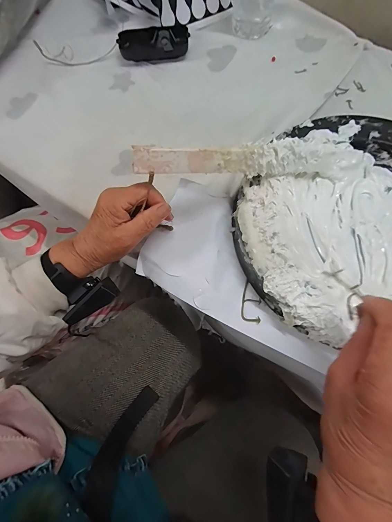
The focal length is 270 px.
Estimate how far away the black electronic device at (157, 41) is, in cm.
44.7
